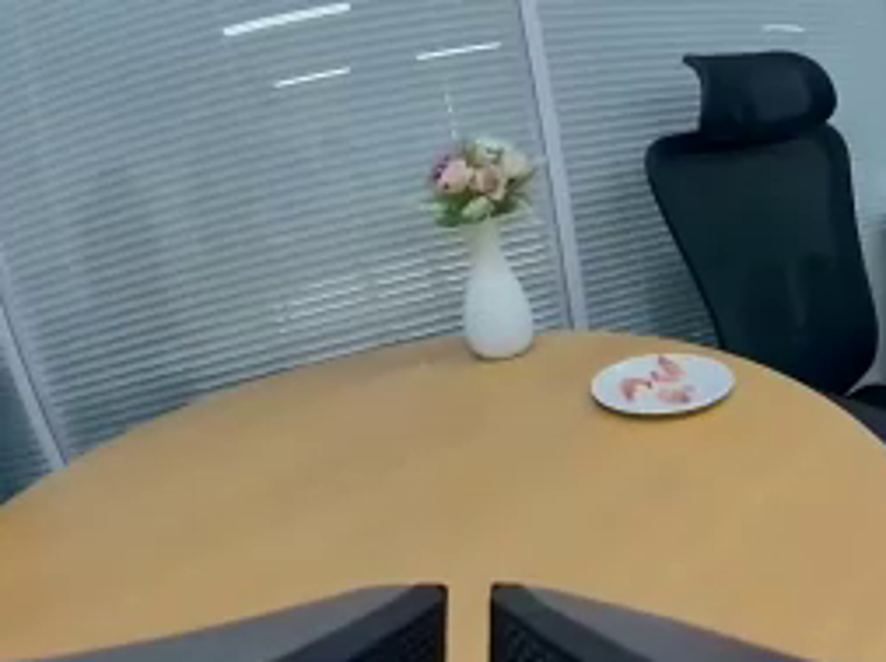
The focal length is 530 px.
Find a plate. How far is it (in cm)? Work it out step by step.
Position in the image: (667, 387)
Edge pixels: (590, 387), (733, 387)
Apparent size = 733 − 590 = 143 px
True size ≈ 15.8 cm
Distance from the camera = focal length × true size / apparent size = 530 × 15.8 / 143 = 58.6 cm
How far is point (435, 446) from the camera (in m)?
0.554
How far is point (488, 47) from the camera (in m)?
0.924
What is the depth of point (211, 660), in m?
0.062
